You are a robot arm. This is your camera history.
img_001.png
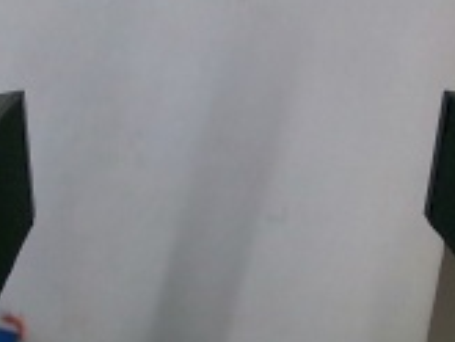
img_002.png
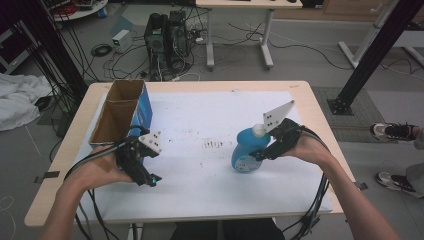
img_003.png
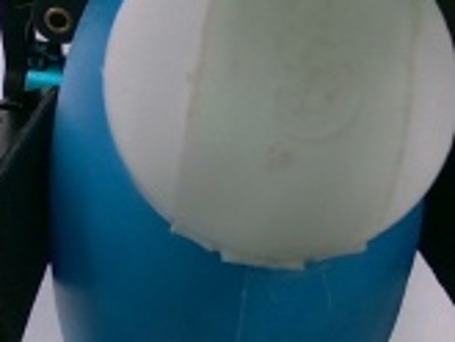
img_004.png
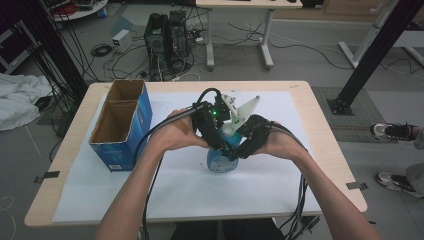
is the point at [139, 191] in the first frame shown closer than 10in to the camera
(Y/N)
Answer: Y
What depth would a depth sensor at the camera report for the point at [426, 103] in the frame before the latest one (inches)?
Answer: It's about 2.9in away.
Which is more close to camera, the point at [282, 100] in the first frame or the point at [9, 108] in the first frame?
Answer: That's the point at [9, 108] in the first frame.
